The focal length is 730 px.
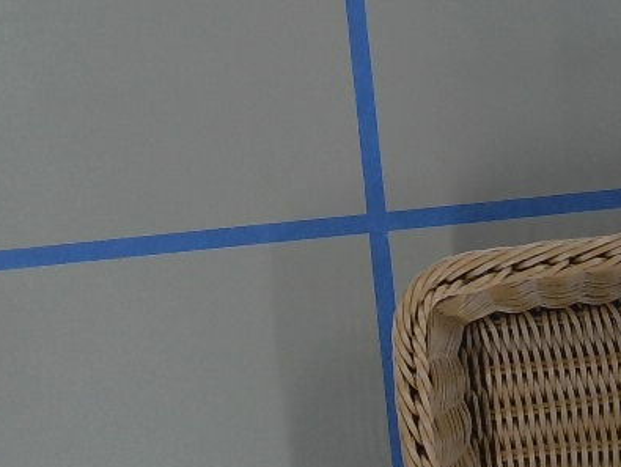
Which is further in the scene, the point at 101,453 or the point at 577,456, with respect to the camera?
the point at 101,453

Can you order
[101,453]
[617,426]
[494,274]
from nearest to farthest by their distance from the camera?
[494,274] → [617,426] → [101,453]

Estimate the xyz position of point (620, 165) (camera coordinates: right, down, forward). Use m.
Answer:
(0.163, -0.036, 0.375)

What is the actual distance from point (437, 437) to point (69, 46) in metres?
0.269

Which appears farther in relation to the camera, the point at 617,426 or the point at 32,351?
the point at 32,351

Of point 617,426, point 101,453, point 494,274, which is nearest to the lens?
point 494,274

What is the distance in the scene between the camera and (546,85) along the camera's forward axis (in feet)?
1.234

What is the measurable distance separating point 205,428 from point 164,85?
179mm

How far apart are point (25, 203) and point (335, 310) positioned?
170 millimetres

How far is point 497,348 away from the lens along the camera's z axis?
1.183 ft

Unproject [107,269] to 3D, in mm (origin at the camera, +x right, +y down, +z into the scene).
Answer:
(-104, 18, 386)

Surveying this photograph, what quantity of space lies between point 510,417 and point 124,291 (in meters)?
0.205

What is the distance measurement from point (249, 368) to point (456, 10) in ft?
0.711

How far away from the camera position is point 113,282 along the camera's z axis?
0.385 meters

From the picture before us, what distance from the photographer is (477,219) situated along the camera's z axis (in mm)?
378

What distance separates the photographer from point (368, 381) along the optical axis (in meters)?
0.380

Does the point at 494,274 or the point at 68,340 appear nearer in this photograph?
the point at 494,274

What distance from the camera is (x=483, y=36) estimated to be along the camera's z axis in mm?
377

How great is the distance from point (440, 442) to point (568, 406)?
0.076m

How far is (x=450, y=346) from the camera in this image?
1.146 feet

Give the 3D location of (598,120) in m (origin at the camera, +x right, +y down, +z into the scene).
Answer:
(0.152, -0.060, 0.375)

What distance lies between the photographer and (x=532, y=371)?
360mm

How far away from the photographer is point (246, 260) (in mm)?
383
